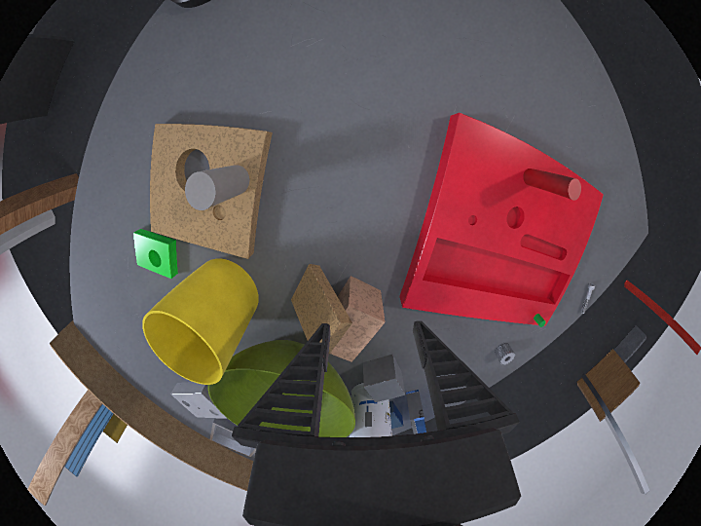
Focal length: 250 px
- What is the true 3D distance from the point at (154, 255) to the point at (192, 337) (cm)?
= 11
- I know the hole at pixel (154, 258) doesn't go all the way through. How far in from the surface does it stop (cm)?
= 1
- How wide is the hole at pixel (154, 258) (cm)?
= 2
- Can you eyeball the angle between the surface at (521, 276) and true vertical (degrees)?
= 90
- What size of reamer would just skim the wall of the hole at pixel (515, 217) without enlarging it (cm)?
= 2
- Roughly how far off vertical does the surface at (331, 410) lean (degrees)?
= 26
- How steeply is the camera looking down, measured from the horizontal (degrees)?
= 65
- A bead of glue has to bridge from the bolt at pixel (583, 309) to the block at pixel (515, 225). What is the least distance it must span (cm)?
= 7
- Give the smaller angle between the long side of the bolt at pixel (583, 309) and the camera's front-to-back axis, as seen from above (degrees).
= 13
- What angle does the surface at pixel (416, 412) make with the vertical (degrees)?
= 0
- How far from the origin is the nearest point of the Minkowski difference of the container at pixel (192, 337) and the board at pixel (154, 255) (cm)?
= 3
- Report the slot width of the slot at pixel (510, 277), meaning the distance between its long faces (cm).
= 4
